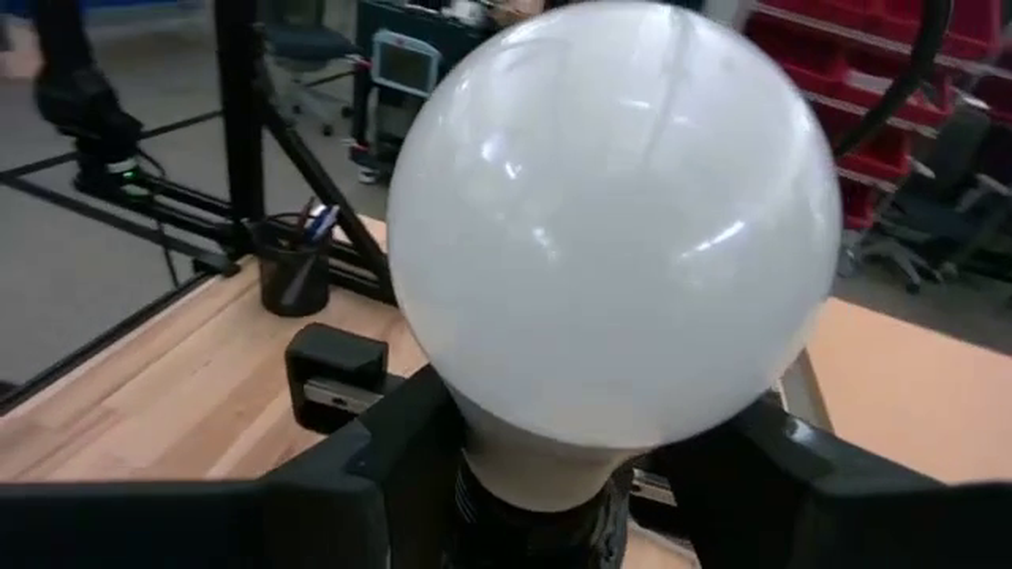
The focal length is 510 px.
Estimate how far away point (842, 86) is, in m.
2.65
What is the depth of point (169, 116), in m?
2.67
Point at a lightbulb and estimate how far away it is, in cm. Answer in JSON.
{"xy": [617, 195], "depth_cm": 6.0}
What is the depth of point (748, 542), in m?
0.07
